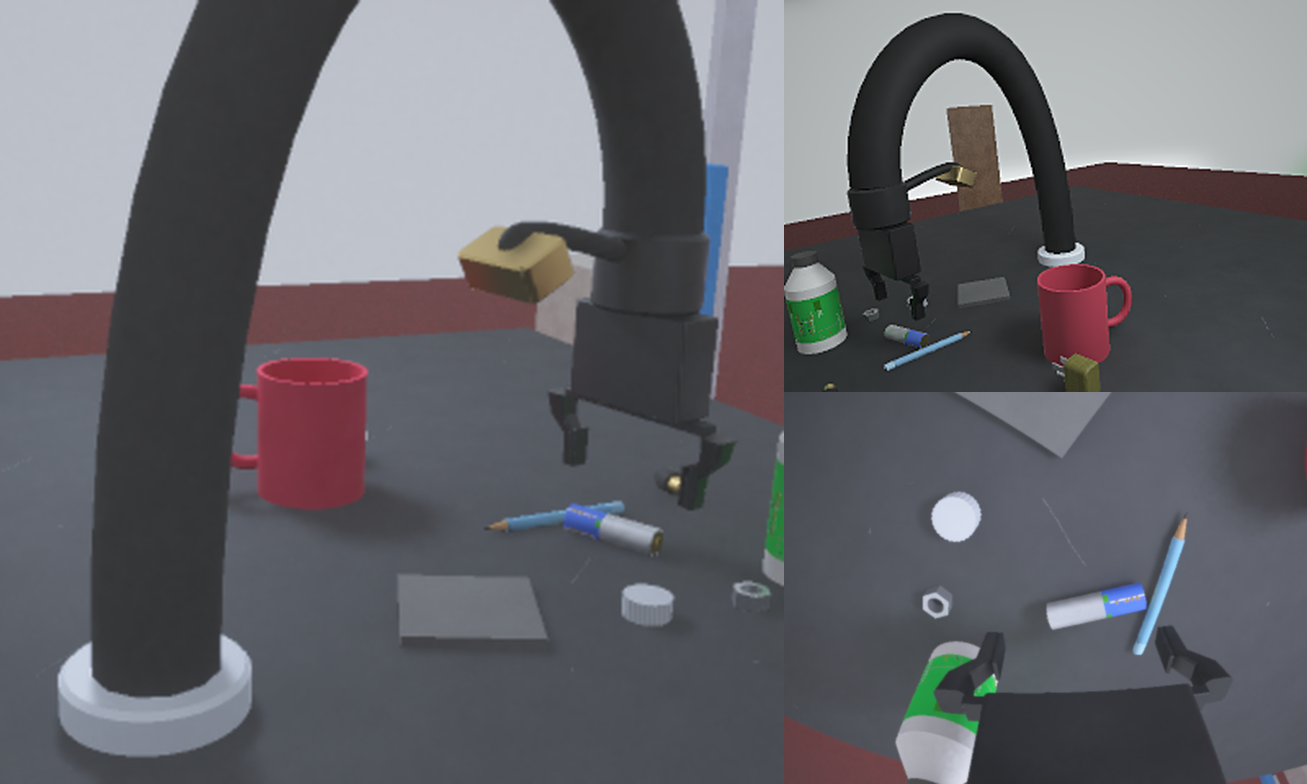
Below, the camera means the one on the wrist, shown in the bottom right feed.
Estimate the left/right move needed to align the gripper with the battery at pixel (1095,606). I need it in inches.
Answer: right 0.4in
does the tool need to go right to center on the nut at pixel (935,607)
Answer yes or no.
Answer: no
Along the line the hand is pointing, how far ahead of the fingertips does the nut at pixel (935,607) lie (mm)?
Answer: 42mm
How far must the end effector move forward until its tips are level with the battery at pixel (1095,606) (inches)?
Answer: 1.1in
